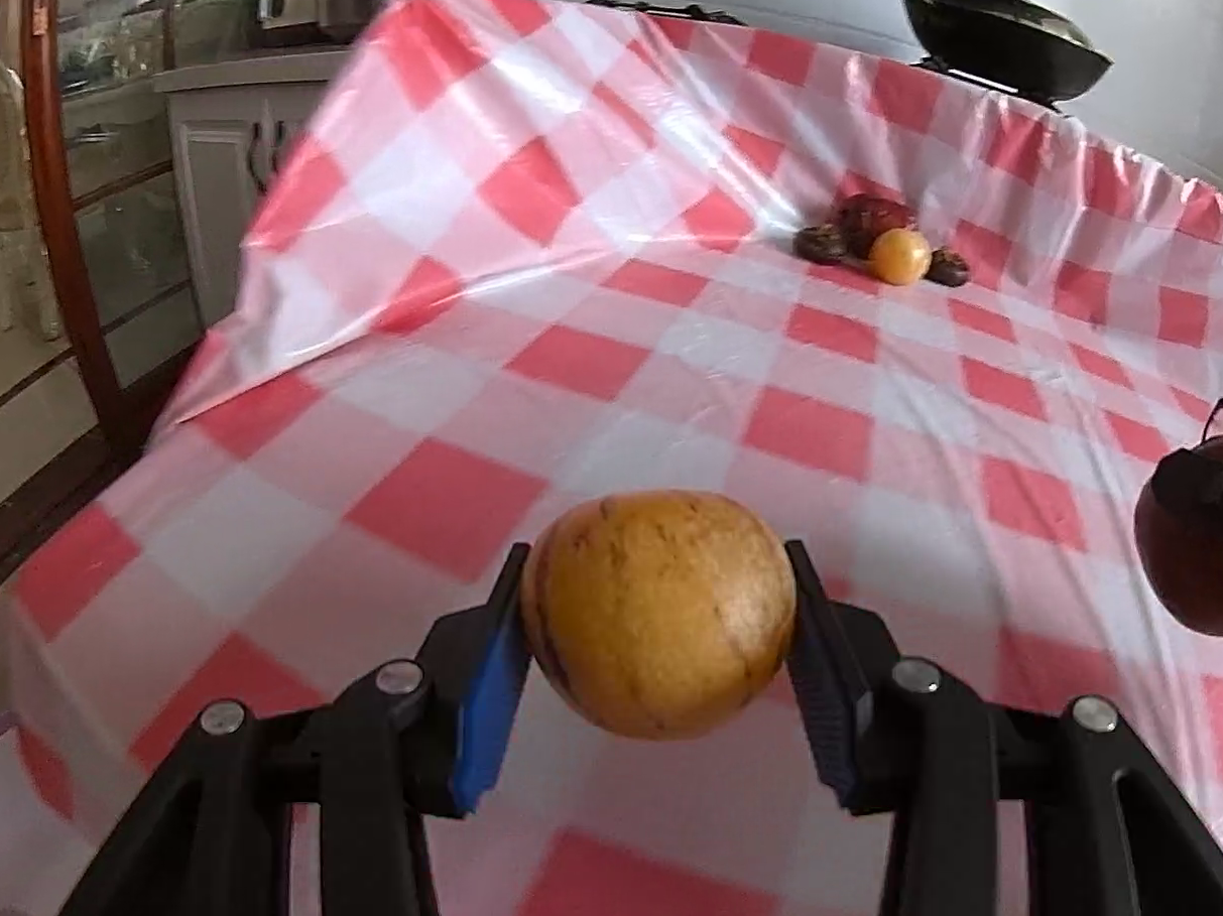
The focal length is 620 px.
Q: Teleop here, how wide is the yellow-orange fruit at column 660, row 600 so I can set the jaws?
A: Around 0.044 m.
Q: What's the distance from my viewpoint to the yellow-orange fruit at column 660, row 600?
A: Around 0.088 m.
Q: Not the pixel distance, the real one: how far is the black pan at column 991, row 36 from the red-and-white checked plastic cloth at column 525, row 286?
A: Around 0.626 m.
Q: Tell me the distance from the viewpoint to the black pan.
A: Around 0.558 m.
